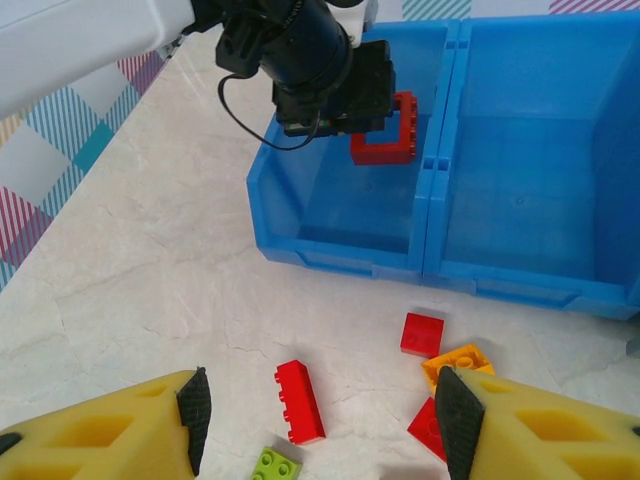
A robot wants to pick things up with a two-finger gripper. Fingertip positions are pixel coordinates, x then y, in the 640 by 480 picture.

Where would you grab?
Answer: [[277, 412], [327, 395]]

